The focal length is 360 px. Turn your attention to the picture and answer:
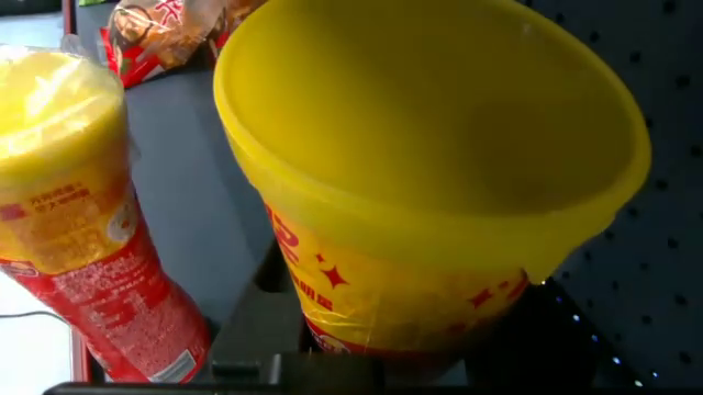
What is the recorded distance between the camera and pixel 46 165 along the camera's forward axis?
106 millimetres

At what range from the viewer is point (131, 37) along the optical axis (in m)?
0.43

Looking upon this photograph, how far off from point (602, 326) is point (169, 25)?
52.0 centimetres

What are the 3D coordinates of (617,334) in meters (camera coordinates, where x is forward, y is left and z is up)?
(0.216, -0.160, -0.081)

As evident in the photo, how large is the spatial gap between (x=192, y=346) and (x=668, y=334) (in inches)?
10.48

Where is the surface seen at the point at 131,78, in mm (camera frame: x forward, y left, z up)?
(444, 270, 148)

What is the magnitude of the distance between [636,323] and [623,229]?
5.6 centimetres

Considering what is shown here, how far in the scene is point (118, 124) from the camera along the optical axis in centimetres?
12.3

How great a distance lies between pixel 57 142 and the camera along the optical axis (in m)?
0.11

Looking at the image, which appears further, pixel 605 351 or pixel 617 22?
pixel 605 351

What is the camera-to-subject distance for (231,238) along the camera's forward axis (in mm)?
313

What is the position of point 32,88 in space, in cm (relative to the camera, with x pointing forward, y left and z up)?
(11.3, 9.9, 3.4)

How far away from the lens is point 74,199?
0.12 metres

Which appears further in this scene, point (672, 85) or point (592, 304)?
point (592, 304)

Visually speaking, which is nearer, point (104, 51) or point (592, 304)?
point (592, 304)

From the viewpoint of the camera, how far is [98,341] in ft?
0.55

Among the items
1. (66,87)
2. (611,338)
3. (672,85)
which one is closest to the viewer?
(66,87)

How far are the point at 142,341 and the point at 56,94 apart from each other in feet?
0.40

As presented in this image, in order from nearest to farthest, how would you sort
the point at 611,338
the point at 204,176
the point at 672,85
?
the point at 672,85 → the point at 611,338 → the point at 204,176

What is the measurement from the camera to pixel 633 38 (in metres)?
0.17

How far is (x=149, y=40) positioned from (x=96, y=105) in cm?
39.9

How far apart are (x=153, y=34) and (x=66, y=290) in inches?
15.92

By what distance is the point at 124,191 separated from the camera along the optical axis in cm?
13.7
